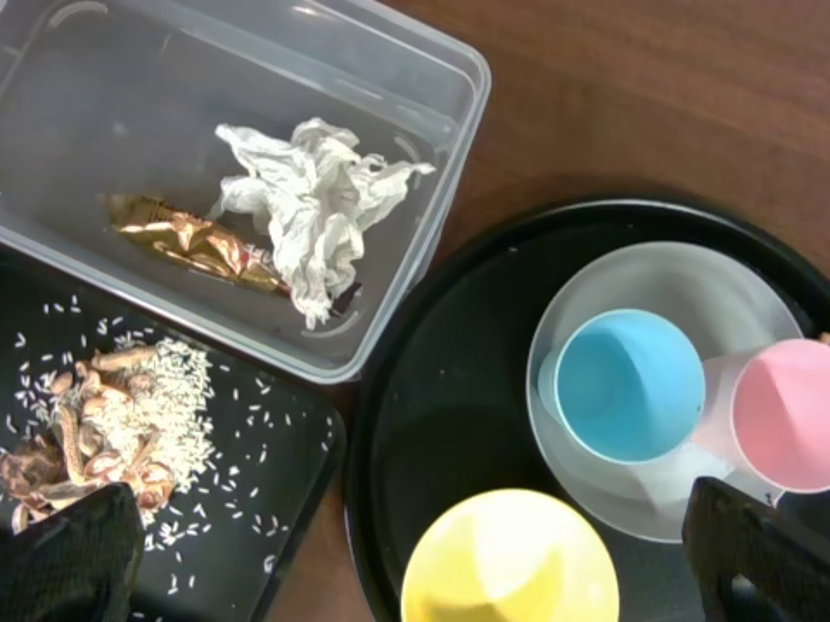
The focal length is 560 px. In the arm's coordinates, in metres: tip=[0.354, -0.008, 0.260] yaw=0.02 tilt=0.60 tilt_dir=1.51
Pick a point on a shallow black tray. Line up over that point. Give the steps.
Shallow black tray: at (441, 434)
Where the gripper would land: (395, 426)
Offset right in the picture ≈ 0.030 m
Offset up in the picture ≈ -0.005 m
Picture right, in the arm's axes = (cos(yaw), sin(yaw)) = (cos(0.02), sin(0.02)) = (1.000, 0.020)
Picture up, in the arm's axes = (-sin(yaw), cos(yaw)) = (-0.020, 1.000)
Move = offset right · picture right + offset up · picture up = 0.030 · (1.000, 0.020) + (-0.005) · (-0.020, 1.000) = (0.030, -0.004) m
Goal = tip + move = (0.354, -0.008) + (0.030, -0.004) = (0.384, -0.012) m
Length of the move = √(0.030² + (-0.004)²) = 0.030 m
Lined up before the move (within 0.02 m)? 0.030 ≥ 0.02, so no
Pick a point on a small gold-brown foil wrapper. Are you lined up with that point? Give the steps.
Small gold-brown foil wrapper: at (192, 241)
Where the gripper would land: (395, 426)
Offset right in the picture ≈ -0.124 m
Offset up in the picture ≈ 0.110 m
Picture right, in the arm's axes = (cos(yaw), sin(yaw)) = (cos(0.02), sin(0.02)) = (1.000, 0.020)
Picture up, in the arm's axes = (-sin(yaw), cos(yaw)) = (-0.020, 1.000)
Move = offset right · picture right + offset up · picture up = -0.124 · (1.000, 0.020) + 0.110 · (-0.020, 1.000) = (-0.126, 0.108) m
Goal = tip + move = (0.354, -0.008) + (-0.126, 0.108) = (0.228, 0.100) m
Length of the move = √((-0.126)² + 0.108²) = 0.166 m
Lined up (within 0.02 m)? 0.166 ≥ 0.02, so no
